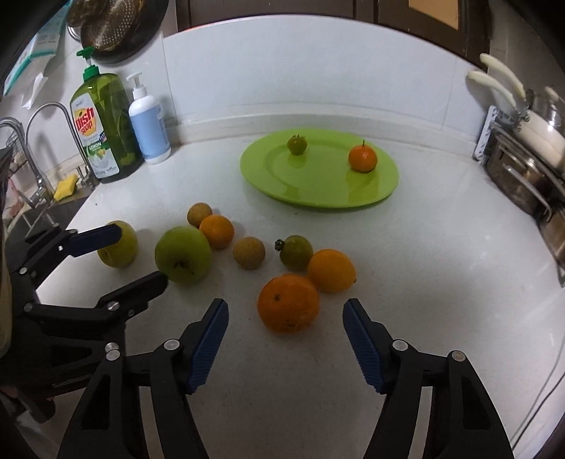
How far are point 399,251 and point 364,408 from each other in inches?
6.00

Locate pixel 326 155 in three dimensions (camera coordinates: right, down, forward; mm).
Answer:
(65, -138, 319)

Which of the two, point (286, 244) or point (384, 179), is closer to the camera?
point (286, 244)

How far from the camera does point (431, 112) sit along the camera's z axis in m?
0.337

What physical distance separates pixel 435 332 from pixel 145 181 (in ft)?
1.464

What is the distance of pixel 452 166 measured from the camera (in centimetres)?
34.2

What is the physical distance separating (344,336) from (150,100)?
44.0 cm

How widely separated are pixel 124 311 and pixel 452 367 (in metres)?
0.154

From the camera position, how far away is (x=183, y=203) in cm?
26.0

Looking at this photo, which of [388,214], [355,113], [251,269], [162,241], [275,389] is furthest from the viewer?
[355,113]

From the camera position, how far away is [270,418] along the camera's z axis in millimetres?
112

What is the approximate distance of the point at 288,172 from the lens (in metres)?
0.286

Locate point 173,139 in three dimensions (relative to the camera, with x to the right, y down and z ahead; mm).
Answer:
(-243, -224, 388)

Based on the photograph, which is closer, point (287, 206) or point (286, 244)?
point (286, 244)

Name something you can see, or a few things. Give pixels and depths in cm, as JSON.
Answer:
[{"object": "green plate", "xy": [384, 190], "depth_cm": 23.7}, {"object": "big orange", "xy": [288, 302], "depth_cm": 13.4}]

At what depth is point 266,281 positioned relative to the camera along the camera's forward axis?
185mm

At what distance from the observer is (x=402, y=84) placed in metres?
0.304

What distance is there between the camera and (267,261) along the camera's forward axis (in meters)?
0.199
